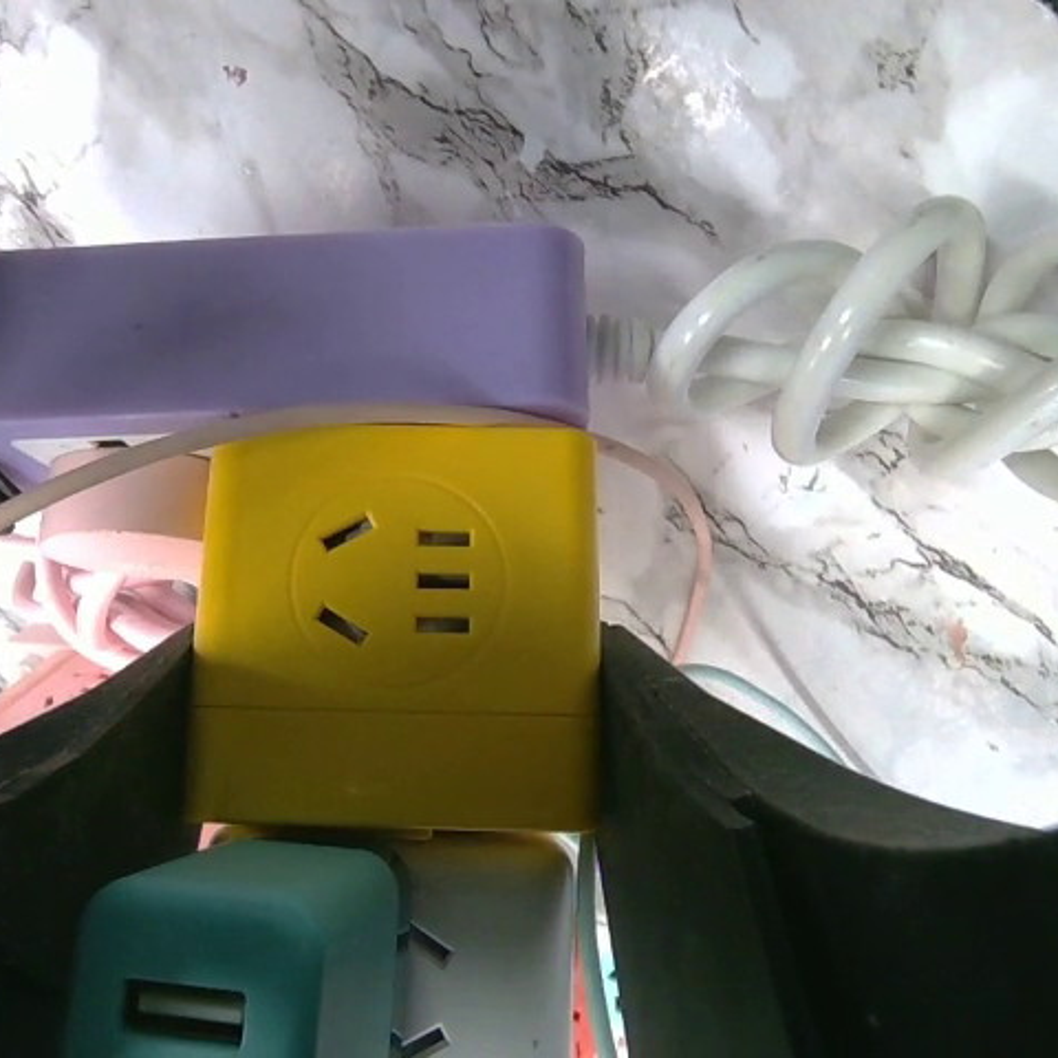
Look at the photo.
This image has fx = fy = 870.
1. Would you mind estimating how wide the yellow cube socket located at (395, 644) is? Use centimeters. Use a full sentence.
The estimated width of the yellow cube socket located at (395, 644) is 5.7cm.
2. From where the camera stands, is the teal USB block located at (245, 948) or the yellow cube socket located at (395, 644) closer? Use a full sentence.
Checking the teal USB block located at (245, 948) against the yellow cube socket located at (395, 644), the one with less depth is the teal USB block.
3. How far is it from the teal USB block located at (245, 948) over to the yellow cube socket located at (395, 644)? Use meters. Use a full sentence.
The Euclidean distance from the teal USB block located at (245, 948) to the yellow cube socket located at (395, 644) measures 0.049m.
